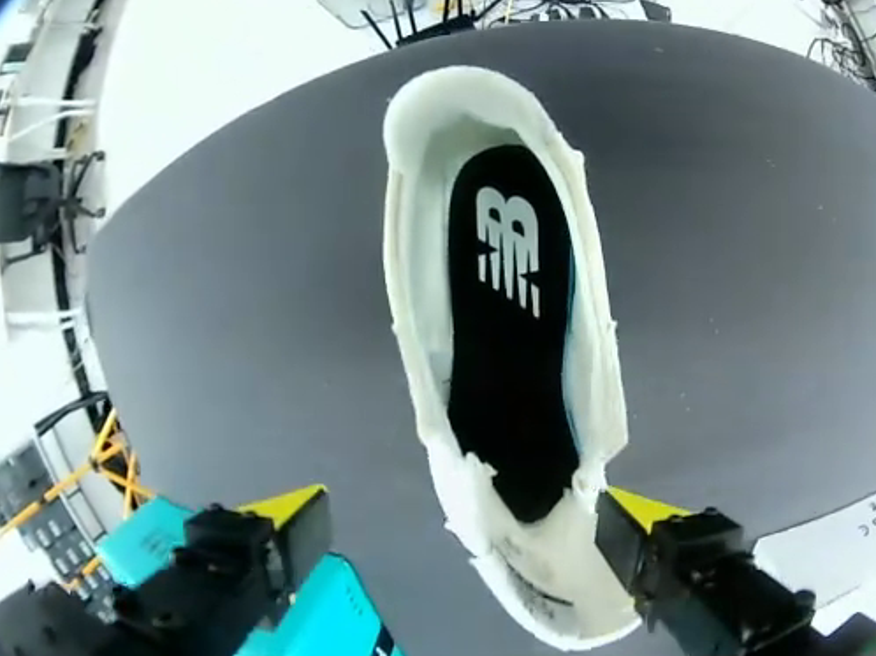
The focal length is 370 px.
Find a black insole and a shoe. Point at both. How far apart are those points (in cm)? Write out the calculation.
Black insole: pixel (511, 241), depth ≈ 15.6 cm
Shoe: pixel (495, 276), depth ≈ 16.5 cm
Offset across the image ≈ 1.6 cm
Depth offset = 16.5 - 15.6 = 0.9 cm
Distance = √(offset across the image² + depth offset²) = √(1.6² + 0.9²) = 1.8 cm
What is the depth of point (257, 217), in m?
0.229
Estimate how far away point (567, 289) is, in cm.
15.2
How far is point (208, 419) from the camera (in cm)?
31.2
